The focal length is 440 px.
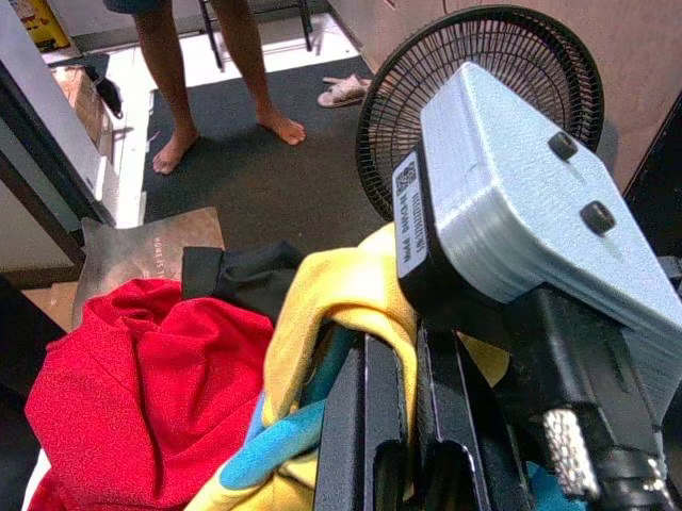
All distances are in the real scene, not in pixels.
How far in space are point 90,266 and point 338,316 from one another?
42.08 inches

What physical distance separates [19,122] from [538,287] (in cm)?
108.1

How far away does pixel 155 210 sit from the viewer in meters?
1.088

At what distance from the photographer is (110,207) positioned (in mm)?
1066

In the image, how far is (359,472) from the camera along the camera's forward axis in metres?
0.062

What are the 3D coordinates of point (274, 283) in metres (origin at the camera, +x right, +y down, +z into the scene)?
(-0.050, 0.018, 0.299)

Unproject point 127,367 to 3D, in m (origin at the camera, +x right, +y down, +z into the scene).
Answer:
(-0.136, 0.069, 0.268)

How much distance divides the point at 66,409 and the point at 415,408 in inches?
10.46

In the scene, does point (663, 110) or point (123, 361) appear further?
point (663, 110)

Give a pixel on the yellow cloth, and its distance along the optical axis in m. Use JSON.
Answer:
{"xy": [329, 309], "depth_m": 0.089}

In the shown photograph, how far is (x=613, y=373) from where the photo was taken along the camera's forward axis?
6.3cm

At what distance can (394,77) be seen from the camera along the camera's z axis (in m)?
0.517

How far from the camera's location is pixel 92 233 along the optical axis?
40.09 inches

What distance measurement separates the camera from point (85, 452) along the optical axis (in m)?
0.248

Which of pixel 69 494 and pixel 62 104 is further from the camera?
pixel 62 104

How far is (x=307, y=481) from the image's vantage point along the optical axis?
9.3 cm

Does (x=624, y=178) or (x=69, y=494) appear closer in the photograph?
(x=69, y=494)

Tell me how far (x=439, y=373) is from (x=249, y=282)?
0.780 feet
